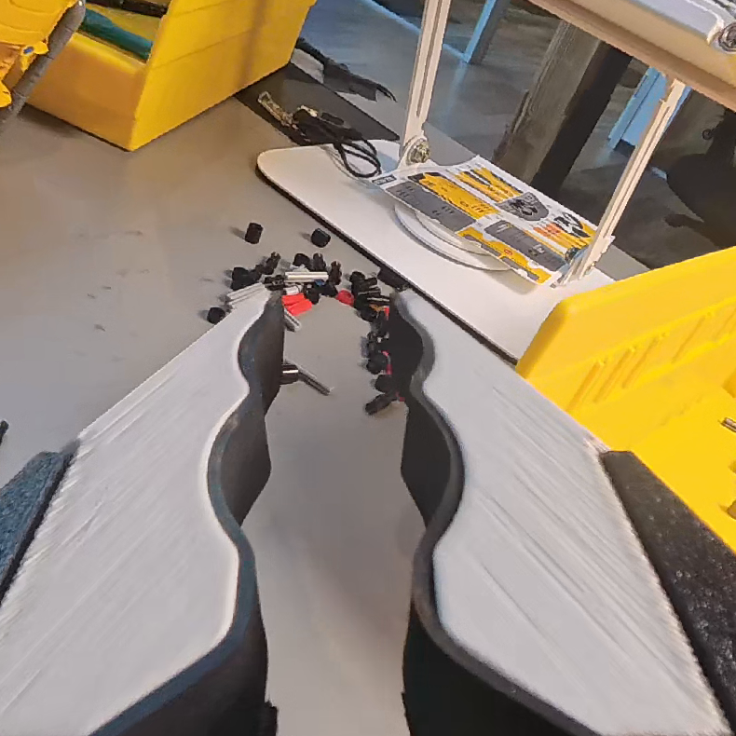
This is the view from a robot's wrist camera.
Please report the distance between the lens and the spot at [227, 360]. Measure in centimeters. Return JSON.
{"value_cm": 11.1}
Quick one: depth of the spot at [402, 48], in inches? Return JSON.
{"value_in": 150.2}
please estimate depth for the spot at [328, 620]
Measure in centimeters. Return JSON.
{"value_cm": 22.1}
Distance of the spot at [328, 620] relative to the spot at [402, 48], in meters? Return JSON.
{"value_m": 3.976}
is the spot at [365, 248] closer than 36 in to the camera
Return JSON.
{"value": true}
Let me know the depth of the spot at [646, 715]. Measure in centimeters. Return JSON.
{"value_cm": 6.6}
